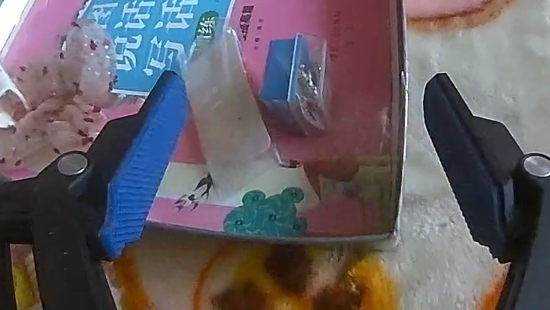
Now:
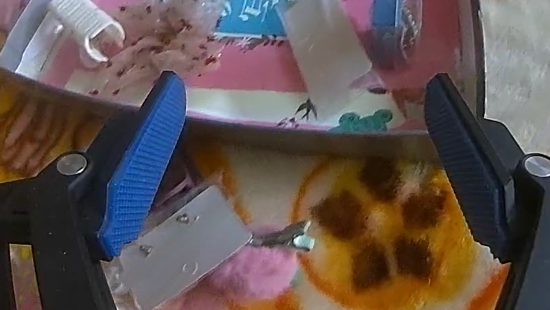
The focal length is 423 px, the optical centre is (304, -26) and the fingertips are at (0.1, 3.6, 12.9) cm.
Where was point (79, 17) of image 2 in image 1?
out of view
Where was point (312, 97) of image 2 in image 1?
[213, 172]
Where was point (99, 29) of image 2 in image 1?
out of view
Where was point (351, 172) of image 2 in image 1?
[255, 259]
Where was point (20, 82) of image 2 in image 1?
out of view
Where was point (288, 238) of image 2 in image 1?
out of view
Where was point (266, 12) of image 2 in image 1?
[171, 65]
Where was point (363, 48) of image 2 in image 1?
[262, 118]
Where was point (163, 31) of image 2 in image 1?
[62, 94]
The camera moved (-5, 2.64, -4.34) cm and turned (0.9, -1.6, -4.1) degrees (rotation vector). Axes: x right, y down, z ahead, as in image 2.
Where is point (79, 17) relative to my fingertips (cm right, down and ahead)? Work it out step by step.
Match in image 1: out of view, so can't triangulate
Estimated depth ≈ 24.9 cm
Right of the camera ≈ -14.8 cm
Down from the camera ≈ 2.8 cm
From the fingertips = (right, down, depth) - fingertips = (-14.8, 2.8, 24.9) - (0.1, 3.6, 12.9) = (-14.9, -0.8, 12.0) cm
Is that point where the fingertips would close? no
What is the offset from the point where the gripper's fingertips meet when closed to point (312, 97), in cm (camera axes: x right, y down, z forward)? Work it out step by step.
Match in image 1: (213, 172)
Lens distortion: too large to triangulate
Estimated depth ≈ 22.6 cm
Right of the camera ≈ 0.4 cm
Down from the camera ≈ 6.8 cm
From the fingertips = (right, down, depth) - fingertips = (0.4, 6.8, 22.6) - (0.1, 3.6, 12.9) = (0.3, 3.2, 9.7) cm
Is that point where the fingertips would close? no
